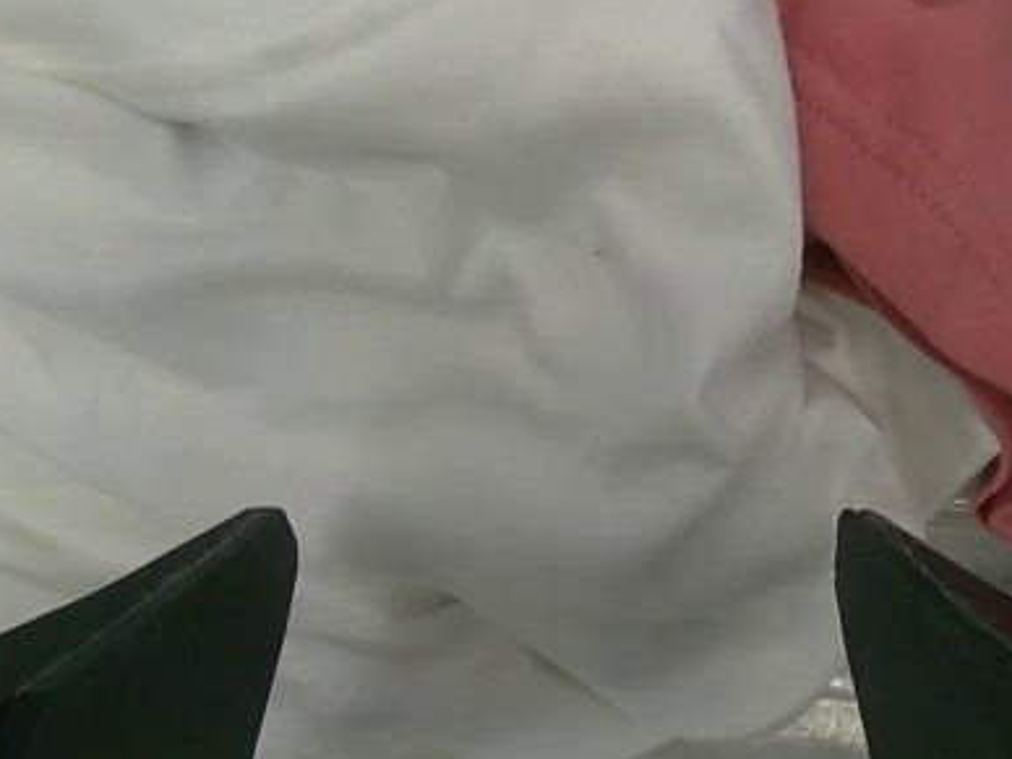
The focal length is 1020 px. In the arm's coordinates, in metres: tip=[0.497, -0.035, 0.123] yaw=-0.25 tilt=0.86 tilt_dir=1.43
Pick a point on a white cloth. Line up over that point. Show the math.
White cloth: at (319, 157)
Spot straight below the gripper: (567, 521)
Error right in the image ≈ -0.039 m
Error up in the image ≈ 0.055 m
Image right, in the arm's axes = (cos(yaw), sin(yaw)) = (cos(-0.25), sin(-0.25)) = (0.969, -0.247)
Image up, in the arm's axes = (-sin(yaw), cos(yaw)) = (0.247, 0.969)
Move = error right * image right + error up * image up = -0.039 * (0.969, -0.247) + 0.055 * (0.247, 0.969) = (-0.024, 0.063) m
New position = tip + move = (0.497, -0.035) + (-0.024, 0.063) = (0.473, 0.028) m
Length of the move = sqrt((-0.024)^2 + 0.063^2) = 0.067 m
Lined up before moving (within 0.02 m)? 0.067 >= 0.02, so no
